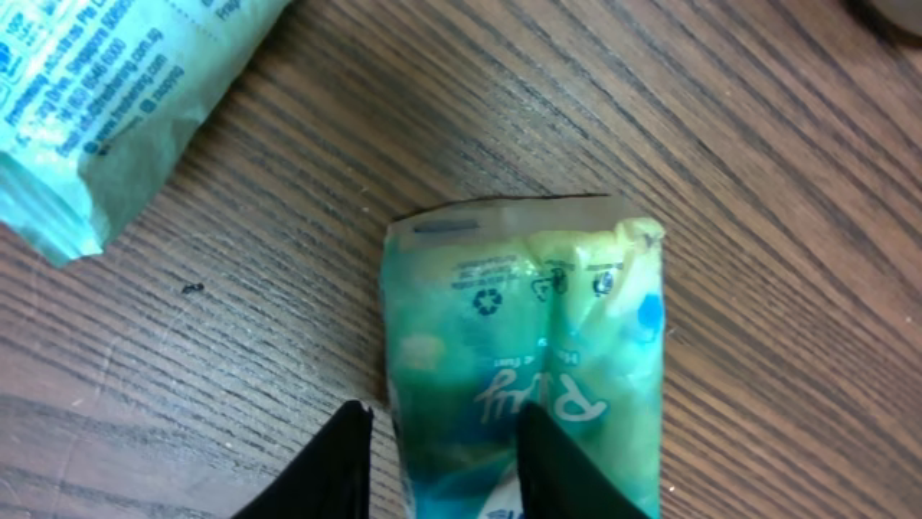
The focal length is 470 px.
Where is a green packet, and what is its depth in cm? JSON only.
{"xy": [526, 332], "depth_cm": 8.2}
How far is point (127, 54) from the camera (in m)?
0.062
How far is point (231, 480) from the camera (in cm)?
11.0
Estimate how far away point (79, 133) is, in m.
0.063
